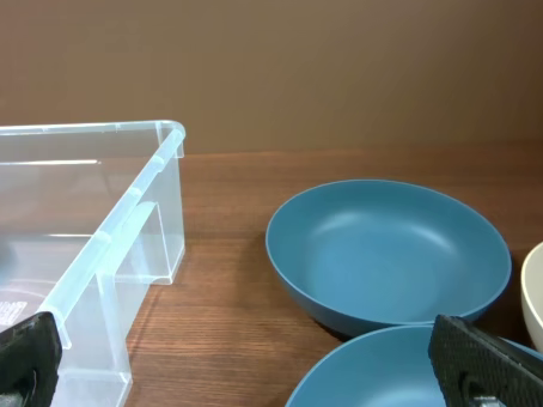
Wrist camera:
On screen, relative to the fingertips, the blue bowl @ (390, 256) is higher.
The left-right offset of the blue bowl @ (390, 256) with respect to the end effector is 13.2 centimetres to the right.
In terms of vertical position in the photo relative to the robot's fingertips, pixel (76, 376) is further down.
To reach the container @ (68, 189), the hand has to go left.
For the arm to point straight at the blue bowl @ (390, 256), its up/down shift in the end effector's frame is 14.7 centimetres down.
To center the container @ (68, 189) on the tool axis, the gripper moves 20.2 centimetres to the left and 10.1 centimetres down.
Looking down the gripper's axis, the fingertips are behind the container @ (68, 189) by 30.5 centimetres.
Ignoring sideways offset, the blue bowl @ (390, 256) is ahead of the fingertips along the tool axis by 25.0 centimetres.
